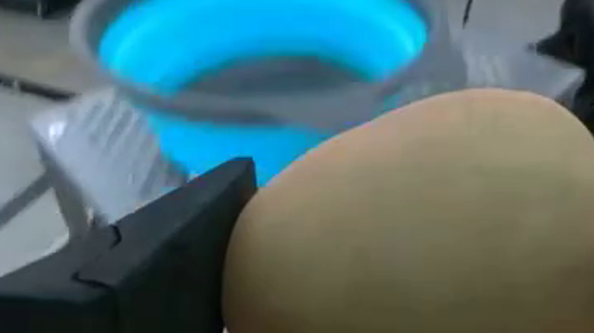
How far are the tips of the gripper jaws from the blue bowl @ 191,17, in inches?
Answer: roughly 11.2 in
